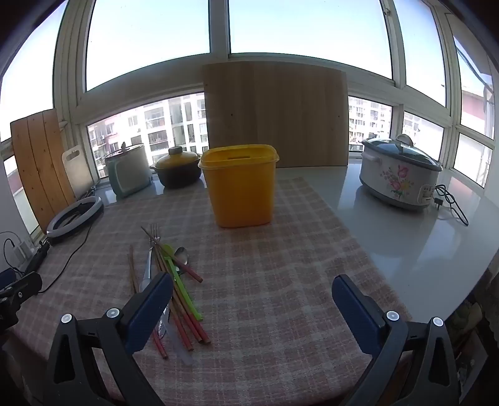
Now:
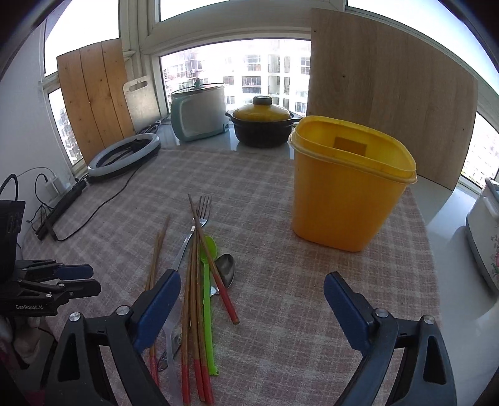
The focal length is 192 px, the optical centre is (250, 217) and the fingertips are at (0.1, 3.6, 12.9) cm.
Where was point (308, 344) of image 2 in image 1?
[254, 278]
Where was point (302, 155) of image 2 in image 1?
[208, 170]
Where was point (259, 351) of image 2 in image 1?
[224, 293]
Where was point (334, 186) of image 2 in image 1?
[230, 182]
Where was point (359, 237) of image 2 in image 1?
[263, 212]
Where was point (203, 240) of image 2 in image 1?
[162, 247]
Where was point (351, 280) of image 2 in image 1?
[268, 238]
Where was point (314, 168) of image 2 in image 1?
[217, 175]
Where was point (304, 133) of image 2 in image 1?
[207, 161]
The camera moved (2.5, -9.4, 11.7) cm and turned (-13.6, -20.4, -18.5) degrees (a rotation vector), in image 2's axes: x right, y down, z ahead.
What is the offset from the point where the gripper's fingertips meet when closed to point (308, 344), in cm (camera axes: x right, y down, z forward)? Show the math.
In image 1: (254, 278)
Lens distortion: too large to triangulate
Depth ≈ 16.3 cm
Right of the camera ≈ 6.1 cm
Down from the camera ≈ 13.3 cm
From the fingertips = (right, down, depth) - fingertips = (6.1, 13.3, 16.3) - (0.1, 3.6, 12.9) = (6.0, 9.7, 3.4) cm
Between the fingers? no
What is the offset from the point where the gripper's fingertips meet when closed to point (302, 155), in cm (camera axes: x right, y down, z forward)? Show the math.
In image 1: (208, 170)
Lens distortion: small
Without the rotation = (208, 170) rotated by (13.6, 20.4, 18.5) degrees = (302, 117)
Disparity in y = 117 - 155 = -38 px
Pixels from centre = 117 - 217 = -100 px
Depth = (focal length · move down - pixels from centre · move ahead) / disparity = (192 · (-9.4) - (-100) · 11.7) / (-38) = (-1804.8 - (-1170)) / (-38) = -634.8 / (-38) = 16.7 cm
Right of the camera ≈ 4.7 cm
Down from the camera ≈ -5.6 cm
From the fingertips = (right, down, depth) - fingertips = (4.7, -5.6, 16.7) - (0.1, 3.6, 12.9) = (4.6, -9.2, 3.8) cm
Between the fingers? no
